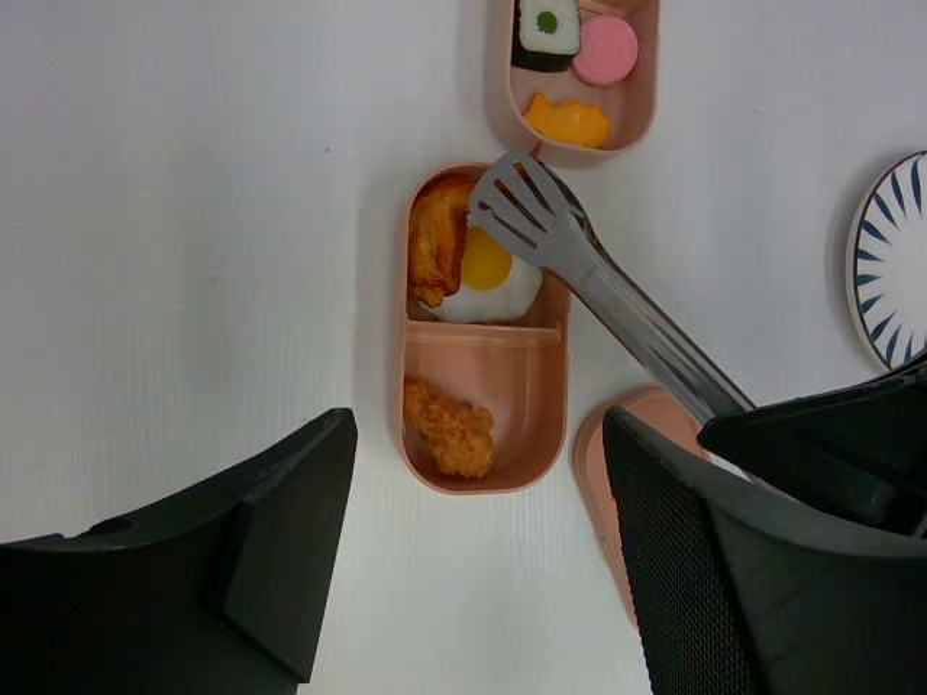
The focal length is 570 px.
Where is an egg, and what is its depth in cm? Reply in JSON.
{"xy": [500, 285], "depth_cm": 35.7}
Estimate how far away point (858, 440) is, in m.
0.216
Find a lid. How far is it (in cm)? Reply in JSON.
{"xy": [648, 404], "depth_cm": 39.7}
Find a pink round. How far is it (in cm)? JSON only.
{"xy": [606, 58], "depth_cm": 36.5}
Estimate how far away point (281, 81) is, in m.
0.325
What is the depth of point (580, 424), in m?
0.389
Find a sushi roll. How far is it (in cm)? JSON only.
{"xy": [545, 44], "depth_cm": 34.5}
